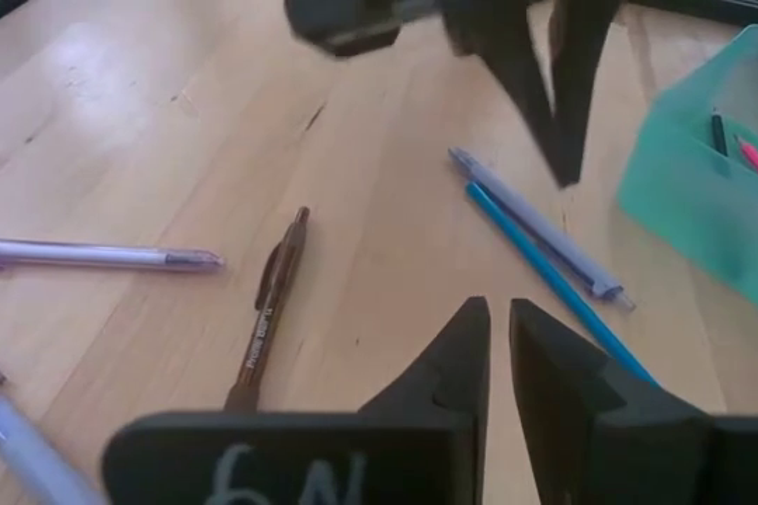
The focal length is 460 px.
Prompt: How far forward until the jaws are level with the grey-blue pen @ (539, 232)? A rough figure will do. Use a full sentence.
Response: Moving straight along its axis, the tool tip reaches the level of the grey-blue pen @ (539, 232) after 15cm.

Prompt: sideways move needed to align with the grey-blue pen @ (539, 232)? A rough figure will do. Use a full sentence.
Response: Measured sideways from the fingers, the position of the grey-blue pen @ (539, 232) is 4cm right.

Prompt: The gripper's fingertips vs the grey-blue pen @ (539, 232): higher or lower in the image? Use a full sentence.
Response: In the image, the gripper's fingertips appear lower than the grey-blue pen @ (539, 232).

